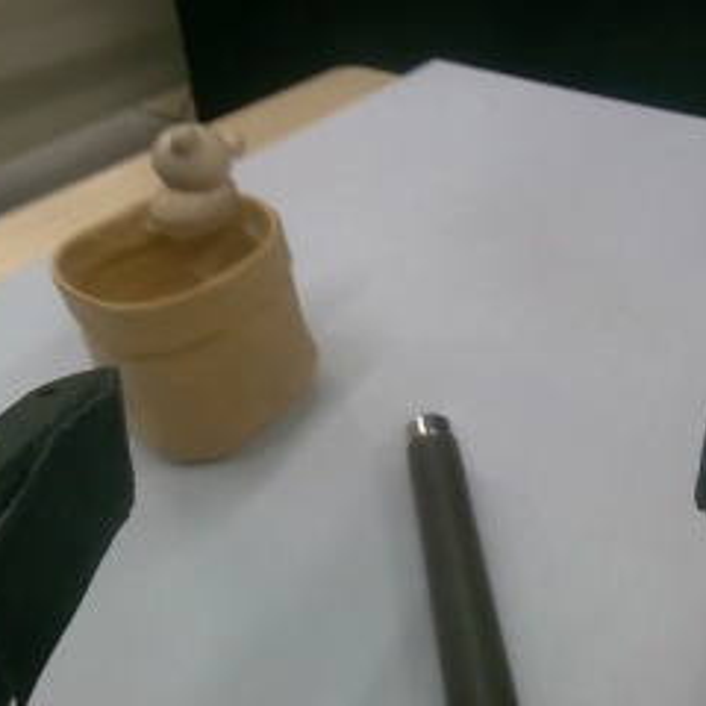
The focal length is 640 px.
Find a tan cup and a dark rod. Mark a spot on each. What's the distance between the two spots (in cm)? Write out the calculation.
Tan cup: pixel (183, 307), depth ≈ 19.0 cm
Dark rod: pixel (475, 669), depth ≈ 16.8 cm
Gap in the image plane ≈ 12.8 cm
Depth gap = 19.0 − 16.8 = 2.2 cm
Distance = √(gap in the image plane² + depth gap²) = √(12.8² + 2.2²) = 13.0 cm
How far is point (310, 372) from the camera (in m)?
0.26
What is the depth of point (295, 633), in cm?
19.2
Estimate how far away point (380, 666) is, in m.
0.18
